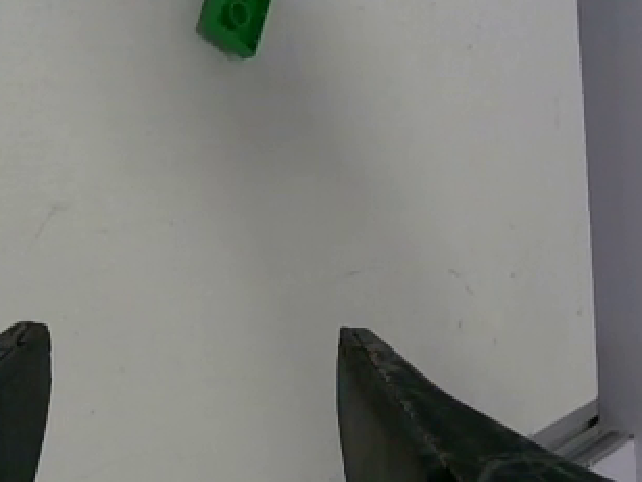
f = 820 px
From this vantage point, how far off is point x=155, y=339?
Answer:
approx. 375 mm
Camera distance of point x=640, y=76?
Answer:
approx. 777 mm
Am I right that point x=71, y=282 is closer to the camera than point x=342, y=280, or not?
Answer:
yes
